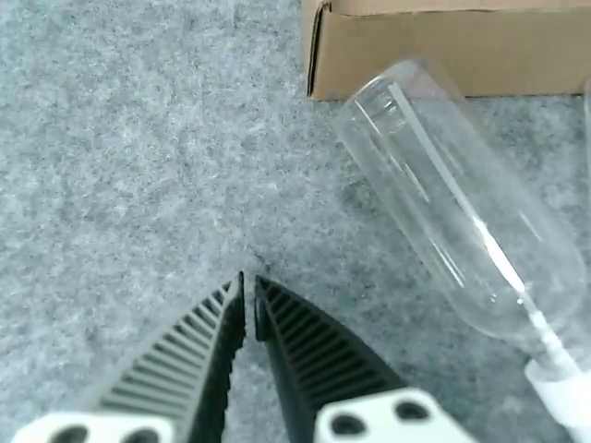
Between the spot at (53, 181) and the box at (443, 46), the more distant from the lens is the spot at (53, 181).
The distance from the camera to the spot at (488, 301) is 0.144 m.
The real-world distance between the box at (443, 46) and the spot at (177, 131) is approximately 0.107 m.
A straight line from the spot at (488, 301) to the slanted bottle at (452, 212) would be 0.033 m long.
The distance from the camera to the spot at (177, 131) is 0.175 m.
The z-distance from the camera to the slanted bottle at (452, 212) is 0.148 m.
